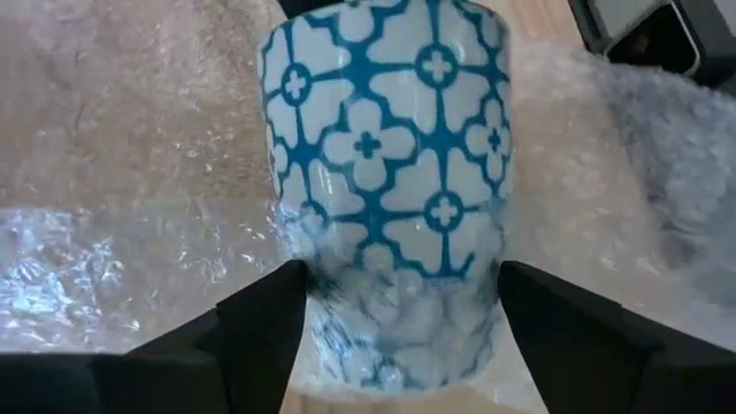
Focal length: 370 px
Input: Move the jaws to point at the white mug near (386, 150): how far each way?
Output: Left by 0.6 centimetres / up by 3.8 centimetres
